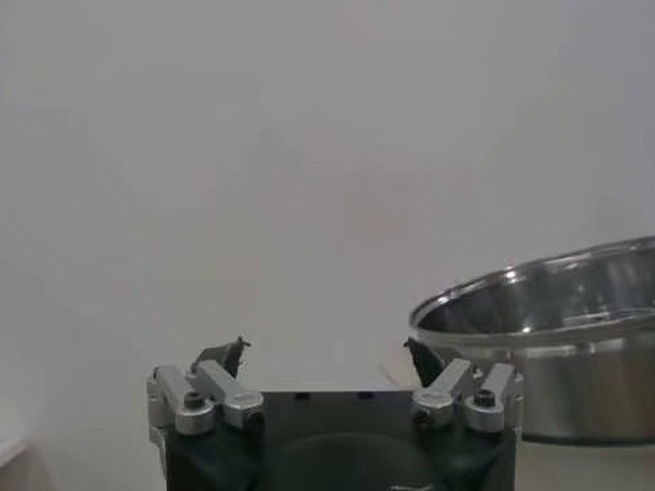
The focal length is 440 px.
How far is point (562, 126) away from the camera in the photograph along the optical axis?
2.469 ft

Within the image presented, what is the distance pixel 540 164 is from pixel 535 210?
75mm

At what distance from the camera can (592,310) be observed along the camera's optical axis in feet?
1.630

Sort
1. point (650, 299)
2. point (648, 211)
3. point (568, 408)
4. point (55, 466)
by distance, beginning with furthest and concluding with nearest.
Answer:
point (648, 211) > point (55, 466) > point (650, 299) > point (568, 408)

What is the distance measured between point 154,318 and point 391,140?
1.544ft

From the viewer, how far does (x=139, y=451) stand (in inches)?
26.60

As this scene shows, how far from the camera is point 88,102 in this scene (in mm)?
660

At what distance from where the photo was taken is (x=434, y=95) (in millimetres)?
722

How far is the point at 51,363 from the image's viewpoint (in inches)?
26.05

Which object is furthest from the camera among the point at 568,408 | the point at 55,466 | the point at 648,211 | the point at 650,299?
the point at 648,211

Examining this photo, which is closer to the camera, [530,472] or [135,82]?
[530,472]

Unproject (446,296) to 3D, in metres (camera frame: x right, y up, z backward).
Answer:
(0.133, -0.058, -0.504)

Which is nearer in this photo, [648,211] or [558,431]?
[558,431]

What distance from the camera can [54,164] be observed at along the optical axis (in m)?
0.656

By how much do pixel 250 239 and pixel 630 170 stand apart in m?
0.647

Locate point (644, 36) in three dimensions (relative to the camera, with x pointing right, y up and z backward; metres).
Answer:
(0.532, 0.350, -0.773)

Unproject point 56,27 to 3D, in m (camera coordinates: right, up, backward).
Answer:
(-0.417, 0.335, -0.653)

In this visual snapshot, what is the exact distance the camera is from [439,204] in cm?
72.5

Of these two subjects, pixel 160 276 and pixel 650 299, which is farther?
pixel 160 276

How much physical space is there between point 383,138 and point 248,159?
0.713ft

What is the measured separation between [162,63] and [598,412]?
0.696m

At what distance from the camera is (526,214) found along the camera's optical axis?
0.744 meters

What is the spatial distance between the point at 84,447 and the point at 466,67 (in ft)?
2.833
